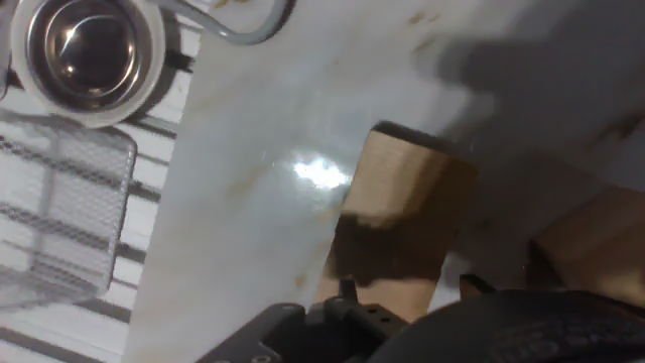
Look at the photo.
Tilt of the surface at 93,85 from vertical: 88°
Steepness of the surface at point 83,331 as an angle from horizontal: 1°
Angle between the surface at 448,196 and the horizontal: 4°
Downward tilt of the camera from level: 81°
